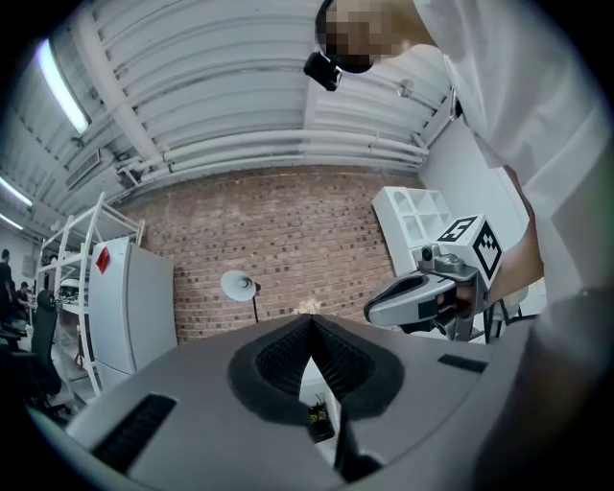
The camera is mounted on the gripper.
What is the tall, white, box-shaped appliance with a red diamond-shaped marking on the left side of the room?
It is a refrigerator.
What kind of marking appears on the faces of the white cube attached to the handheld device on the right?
Black-and-white square fiducial markers
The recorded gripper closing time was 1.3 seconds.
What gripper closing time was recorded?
1.3 seconds
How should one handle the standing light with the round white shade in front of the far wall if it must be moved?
It should be switched off and held by its pole, keeping it upright so that the shade is not knocked.
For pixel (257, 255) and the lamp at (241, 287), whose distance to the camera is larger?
pixel (257, 255)
